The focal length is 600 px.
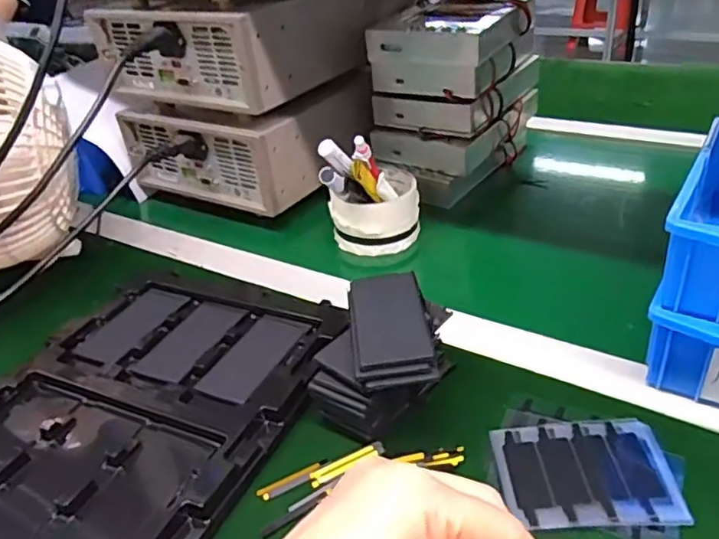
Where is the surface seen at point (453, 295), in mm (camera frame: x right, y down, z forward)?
(123, 34, 771)

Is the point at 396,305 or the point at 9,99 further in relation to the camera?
the point at 9,99

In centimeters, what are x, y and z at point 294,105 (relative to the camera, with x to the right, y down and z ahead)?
(-6.7, -17.0, 62.1)

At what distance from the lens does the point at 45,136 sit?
533 mm

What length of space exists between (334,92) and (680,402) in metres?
0.455

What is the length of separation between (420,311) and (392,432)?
0.081m

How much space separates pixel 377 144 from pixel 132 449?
1.398 ft

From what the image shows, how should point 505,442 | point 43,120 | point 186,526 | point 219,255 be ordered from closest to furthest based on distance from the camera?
point 186,526 → point 505,442 → point 43,120 → point 219,255

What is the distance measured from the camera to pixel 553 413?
0.388 m

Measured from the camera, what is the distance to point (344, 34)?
2.130 feet

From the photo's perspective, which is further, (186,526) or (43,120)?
(43,120)

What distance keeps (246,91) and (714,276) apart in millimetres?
422

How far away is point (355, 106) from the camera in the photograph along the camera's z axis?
2.207 feet

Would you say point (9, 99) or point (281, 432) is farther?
point (9, 99)

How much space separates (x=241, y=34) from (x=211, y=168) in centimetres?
16.5

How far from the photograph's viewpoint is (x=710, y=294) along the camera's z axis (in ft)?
1.111

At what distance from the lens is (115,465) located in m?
0.375

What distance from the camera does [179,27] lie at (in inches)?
22.80

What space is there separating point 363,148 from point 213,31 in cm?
18.2

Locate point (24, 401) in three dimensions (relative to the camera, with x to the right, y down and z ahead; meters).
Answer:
(-0.240, 0.095, 0.440)

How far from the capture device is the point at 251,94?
56.5 centimetres

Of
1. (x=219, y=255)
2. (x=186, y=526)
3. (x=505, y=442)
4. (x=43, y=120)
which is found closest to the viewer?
(x=186, y=526)

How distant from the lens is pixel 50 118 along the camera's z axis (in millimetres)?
544
